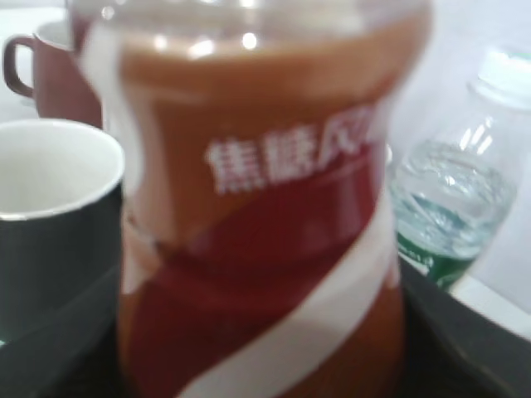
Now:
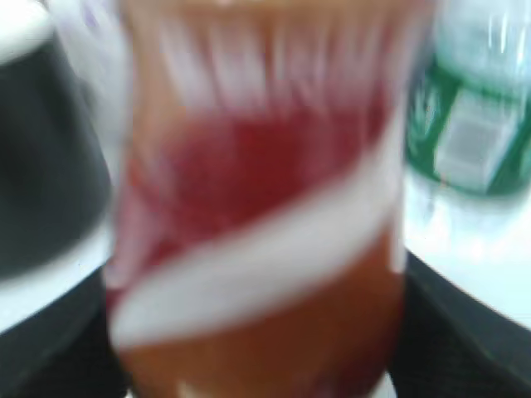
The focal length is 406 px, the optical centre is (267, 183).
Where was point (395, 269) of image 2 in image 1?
on the gripper
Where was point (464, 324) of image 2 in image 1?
on the gripper
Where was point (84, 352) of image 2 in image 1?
on the gripper
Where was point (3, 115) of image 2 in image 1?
[89, 228]
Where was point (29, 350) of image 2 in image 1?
on the gripper
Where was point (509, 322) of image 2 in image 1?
on the gripper
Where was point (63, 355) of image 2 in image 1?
on the gripper
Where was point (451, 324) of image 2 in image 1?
on the gripper
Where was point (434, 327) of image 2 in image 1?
on the gripper
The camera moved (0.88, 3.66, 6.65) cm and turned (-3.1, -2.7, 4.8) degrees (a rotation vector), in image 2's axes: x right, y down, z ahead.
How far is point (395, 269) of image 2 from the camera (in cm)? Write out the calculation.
Match in image 1: it moves with the camera, so can't triangulate
Estimated depth ~ 9.7 cm
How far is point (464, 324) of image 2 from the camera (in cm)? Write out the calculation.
Match in image 1: it moves with the camera, so can't triangulate
Estimated depth ~ 7.5 cm
